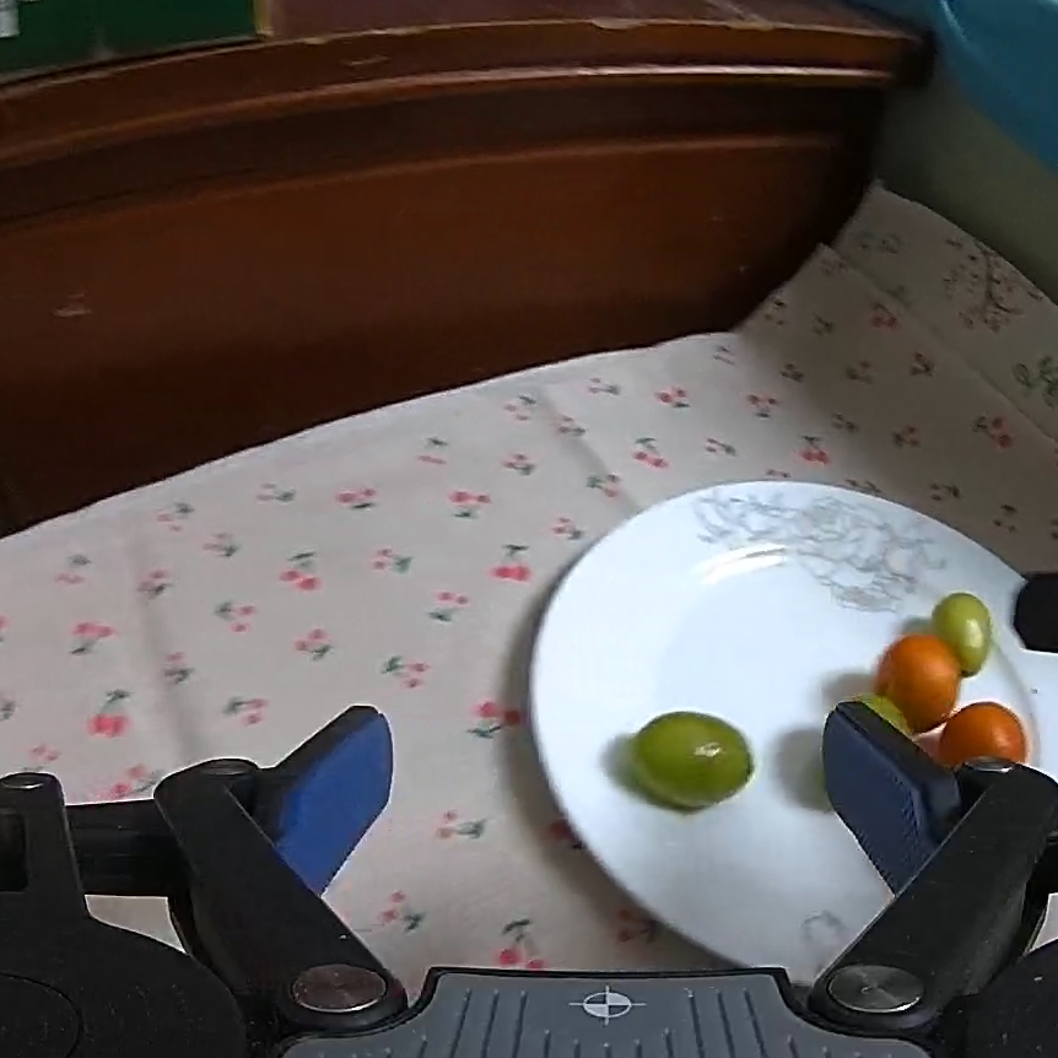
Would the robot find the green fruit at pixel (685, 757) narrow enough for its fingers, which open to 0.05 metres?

yep

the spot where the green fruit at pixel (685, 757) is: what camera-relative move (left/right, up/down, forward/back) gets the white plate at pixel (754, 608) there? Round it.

0.03 metres to the left, then 0.03 metres down, then 0.07 metres back

